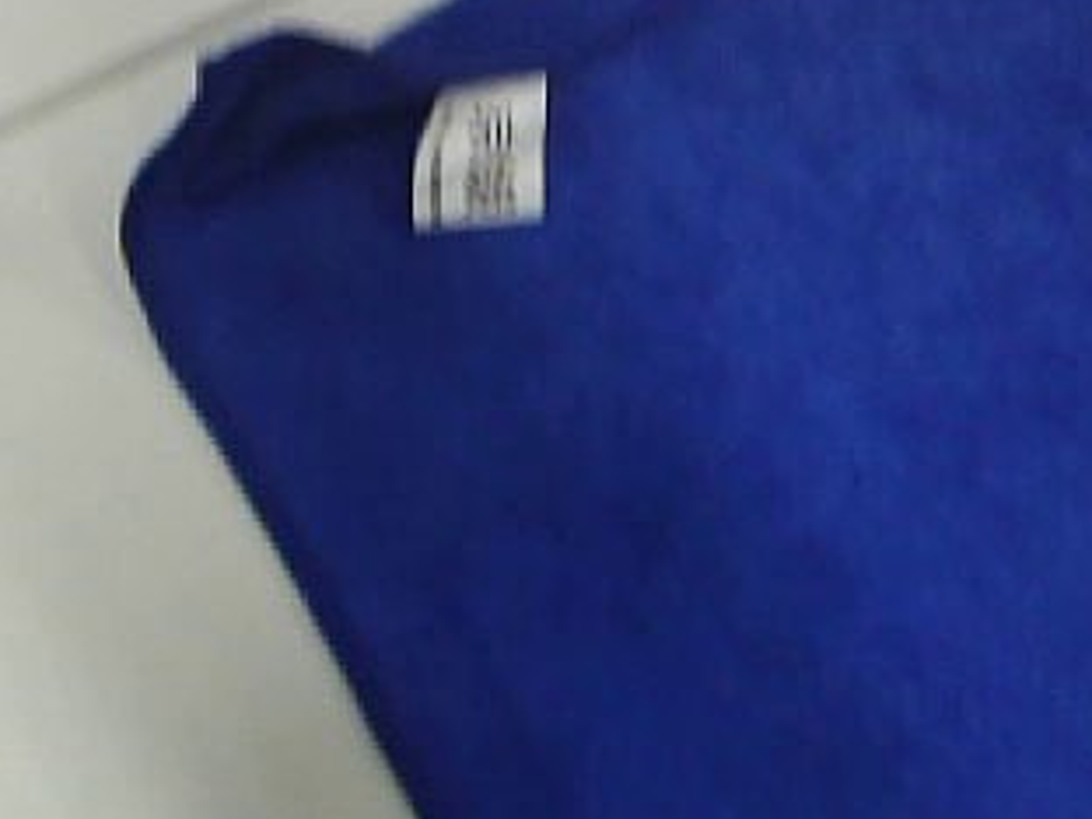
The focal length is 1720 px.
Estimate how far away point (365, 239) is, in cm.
33.8
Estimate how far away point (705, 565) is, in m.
0.329
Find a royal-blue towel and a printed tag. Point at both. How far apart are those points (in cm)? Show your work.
Royal-blue towel: pixel (967, 505), depth ≈ 33.0 cm
Printed tag: pixel (477, 180), depth ≈ 33.8 cm
Difference in the image plane ≈ 11.3 cm
Depth difference = 33.8 - 33.0 = 0.8 cm
Distance = √(difference in the image plane² + depth difference²) = √(11.3² + 0.8²) = 11.3 cm
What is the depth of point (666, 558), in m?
0.329
